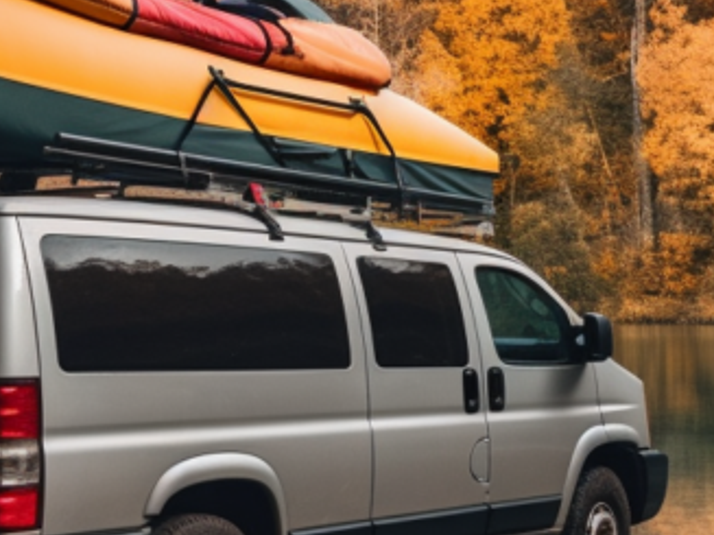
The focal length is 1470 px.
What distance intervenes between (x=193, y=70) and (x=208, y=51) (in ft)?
0.84

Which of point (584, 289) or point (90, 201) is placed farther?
point (584, 289)

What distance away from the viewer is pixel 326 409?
648cm

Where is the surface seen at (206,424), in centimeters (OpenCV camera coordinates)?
(-60, 62, 587)

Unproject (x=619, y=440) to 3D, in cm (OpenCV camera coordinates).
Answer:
(146, 96, 838)

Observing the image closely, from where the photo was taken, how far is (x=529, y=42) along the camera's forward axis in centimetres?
4337

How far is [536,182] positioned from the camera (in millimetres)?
42918

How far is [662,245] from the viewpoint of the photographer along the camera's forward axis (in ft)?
139

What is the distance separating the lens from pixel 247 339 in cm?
612

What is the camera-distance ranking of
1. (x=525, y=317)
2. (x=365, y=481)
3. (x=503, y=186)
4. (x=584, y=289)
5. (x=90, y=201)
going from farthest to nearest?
(x=503, y=186) > (x=584, y=289) > (x=525, y=317) > (x=365, y=481) > (x=90, y=201)

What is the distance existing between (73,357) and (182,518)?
854 millimetres

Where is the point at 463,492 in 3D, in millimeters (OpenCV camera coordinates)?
(513, 1084, 7240)

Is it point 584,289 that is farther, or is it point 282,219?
point 584,289

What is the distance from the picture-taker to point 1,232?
5233mm

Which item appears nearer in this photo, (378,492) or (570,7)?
(378,492)

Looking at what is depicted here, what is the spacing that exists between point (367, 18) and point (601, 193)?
28.5ft

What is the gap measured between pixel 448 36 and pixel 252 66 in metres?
38.6

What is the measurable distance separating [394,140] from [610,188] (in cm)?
3654

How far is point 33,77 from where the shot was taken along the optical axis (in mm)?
6182

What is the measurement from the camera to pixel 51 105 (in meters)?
6.19

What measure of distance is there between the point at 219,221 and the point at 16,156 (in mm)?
913

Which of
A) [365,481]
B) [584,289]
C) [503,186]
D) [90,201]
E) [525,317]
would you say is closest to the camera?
[90,201]

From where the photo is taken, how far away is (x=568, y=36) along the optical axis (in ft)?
145
